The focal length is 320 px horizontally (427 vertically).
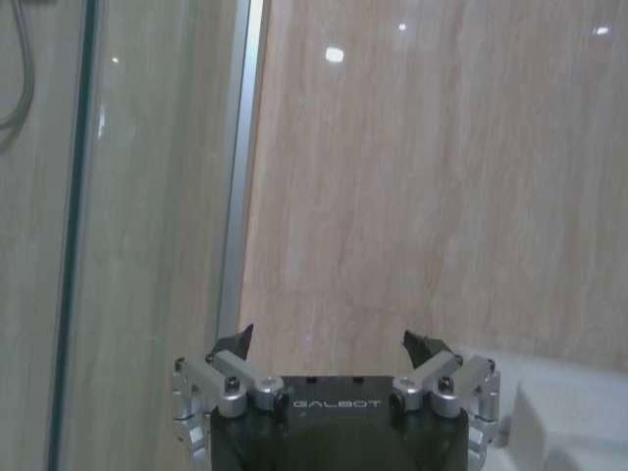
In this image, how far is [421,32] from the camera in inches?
21.14

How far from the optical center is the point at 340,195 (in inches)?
21.34

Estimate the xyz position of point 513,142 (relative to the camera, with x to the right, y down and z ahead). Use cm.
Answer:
(33.4, -12.6, 54.1)

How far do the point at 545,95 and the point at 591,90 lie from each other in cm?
7.8

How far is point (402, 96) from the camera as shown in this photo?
0.540 metres

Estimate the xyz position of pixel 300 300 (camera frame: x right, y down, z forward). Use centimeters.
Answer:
(-3.0, 7.6, 54.1)

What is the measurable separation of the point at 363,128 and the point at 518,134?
0.872 ft

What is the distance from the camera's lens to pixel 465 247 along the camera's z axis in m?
0.544

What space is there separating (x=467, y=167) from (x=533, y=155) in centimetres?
11.4

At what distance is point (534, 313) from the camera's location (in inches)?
21.41

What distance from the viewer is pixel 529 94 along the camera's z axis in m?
0.539

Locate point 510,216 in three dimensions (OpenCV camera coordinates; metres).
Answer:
(0.329, -0.032, 0.543)

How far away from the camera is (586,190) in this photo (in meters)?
0.541

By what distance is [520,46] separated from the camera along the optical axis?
1.762 ft

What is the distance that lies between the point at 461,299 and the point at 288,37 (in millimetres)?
445

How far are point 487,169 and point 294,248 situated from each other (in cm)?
34.4

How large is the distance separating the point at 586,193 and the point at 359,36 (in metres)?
0.437

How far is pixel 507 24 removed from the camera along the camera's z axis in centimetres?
53.6
